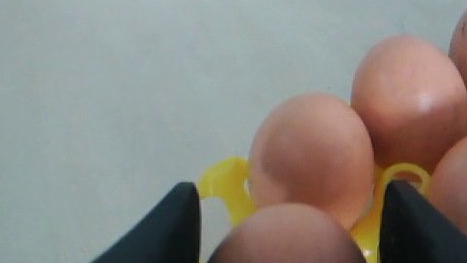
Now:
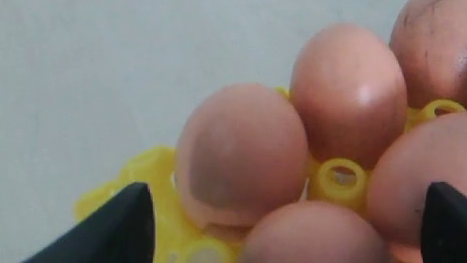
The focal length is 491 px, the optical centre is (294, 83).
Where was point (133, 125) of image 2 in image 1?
[209, 142]
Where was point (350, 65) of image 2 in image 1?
[409, 72]
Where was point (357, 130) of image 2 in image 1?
[419, 134]
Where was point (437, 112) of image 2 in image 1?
out of view
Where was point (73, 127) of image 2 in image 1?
[157, 146]
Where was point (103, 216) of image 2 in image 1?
on the gripper
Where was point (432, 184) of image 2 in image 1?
on the gripper
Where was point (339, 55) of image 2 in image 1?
[398, 64]
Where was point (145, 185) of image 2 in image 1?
on the gripper
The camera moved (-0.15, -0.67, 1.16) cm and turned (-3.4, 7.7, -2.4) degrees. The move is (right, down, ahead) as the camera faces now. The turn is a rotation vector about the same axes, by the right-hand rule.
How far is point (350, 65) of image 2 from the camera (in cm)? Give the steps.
Match in image 1: (409, 72)
Lens distortion: small
With the camera's turn undone = (409, 72) rotated by (3.4, -7.7, 2.4) degrees = (342, 47)
Parallax in y = 47 - 65 = -18 px
Pixels from centre = 47 - 83 = -36 px
Depth = (focal length * move down - pixels from centre * move ahead) / parallax = (491 * (-0.67) - (-36) * 1.16) / (-18) = (-328.97 - (-41.76)) / (-18) = -287.21 / (-18) = 16.0 cm
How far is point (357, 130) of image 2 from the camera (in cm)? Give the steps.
Match in image 1: (419, 134)
Lens distortion: small
With the camera's turn undone = (419, 134) rotated by (3.4, -7.7, 2.4) degrees = (349, 107)
Parallax in y = 107 - 130 = -23 px
Pixels from centre = 107 - 83 = 24 px
Depth = (focal length * move down - pixels from centre * move ahead) / parallax = (491 * (-0.67) - 24 * 1.16) / (-23) = (-328.97 - 27.84) / (-23) = -356.81 / (-23) = 15.5 cm
